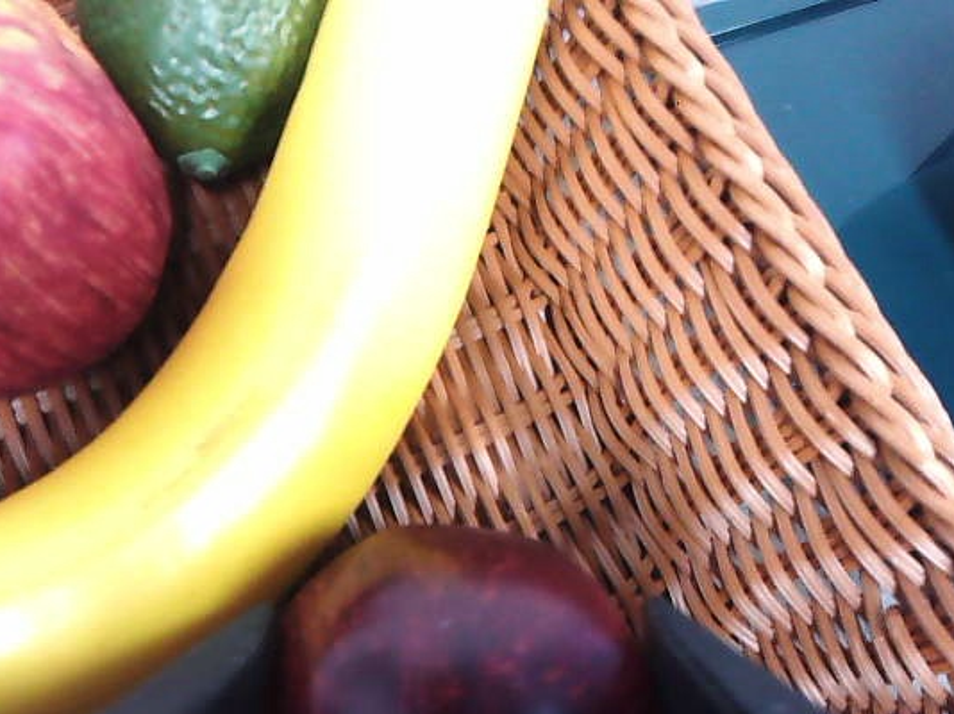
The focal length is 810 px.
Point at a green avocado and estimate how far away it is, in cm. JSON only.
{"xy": [208, 61], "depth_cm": 15.0}
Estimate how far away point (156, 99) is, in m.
0.15
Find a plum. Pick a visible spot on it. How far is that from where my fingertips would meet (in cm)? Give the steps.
Where the fingertips would meet: pixel (468, 624), depth ≈ 12.3 cm
Plum: pixel (465, 686), depth ≈ 9.9 cm
Forward = object depth − fingertip depth = 9.9 − 12.3 = -2.4 cm
Right of the fingertips ≈ -0.1 cm
Down from the fingertips ≈ 0.2 cm
Total distance = √(forward² + right² + down²) = √((-2.4)² + (-0.1)² + 0.2²) = 2.4 cm
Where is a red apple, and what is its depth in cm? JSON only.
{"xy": [11, 199], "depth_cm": 12.1}
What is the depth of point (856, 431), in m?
0.13
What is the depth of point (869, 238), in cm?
20.7
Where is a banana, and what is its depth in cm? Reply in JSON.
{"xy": [290, 395], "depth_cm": 12.9}
